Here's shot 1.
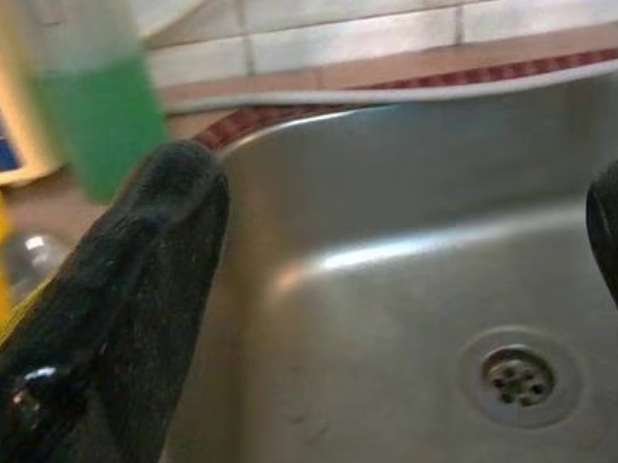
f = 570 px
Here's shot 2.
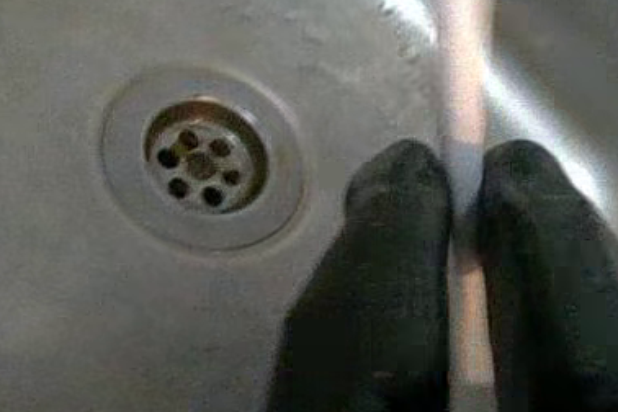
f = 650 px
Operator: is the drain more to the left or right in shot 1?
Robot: right
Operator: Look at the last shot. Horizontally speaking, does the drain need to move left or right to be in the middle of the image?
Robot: right
